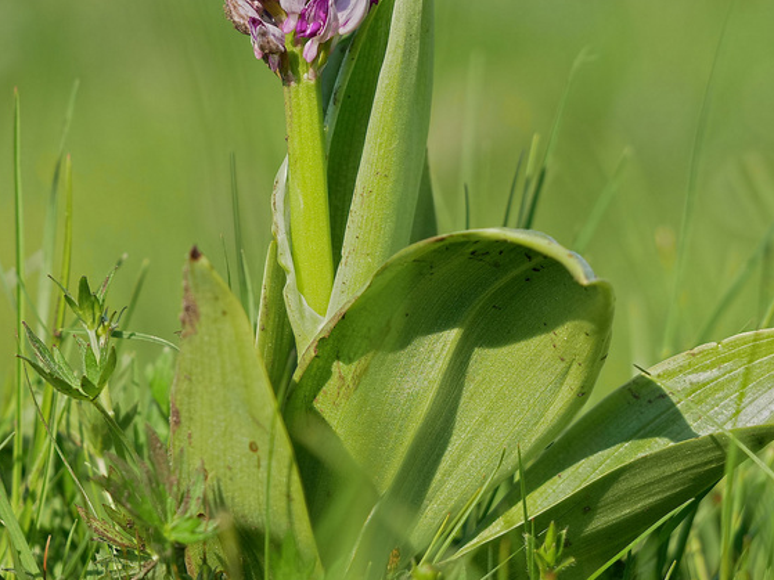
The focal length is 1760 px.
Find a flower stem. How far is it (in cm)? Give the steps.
Location: (309, 191)
Opposite edges: (294, 53), (317, 310)
Size in pixels = √((317 − 294)² + (310 − 53)²) = 258 px
True size ≈ 4.4 cm
Distance = focal length × true size / size in pixels = 1760 × 4.4 / 258 = 30.0 cm
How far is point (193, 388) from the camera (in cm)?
27.3
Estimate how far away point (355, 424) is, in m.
0.289
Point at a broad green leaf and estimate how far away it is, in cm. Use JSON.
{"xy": [389, 128], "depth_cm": 29.0}
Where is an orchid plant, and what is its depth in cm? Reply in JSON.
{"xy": [410, 305], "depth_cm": 28.0}
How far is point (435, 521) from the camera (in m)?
0.303
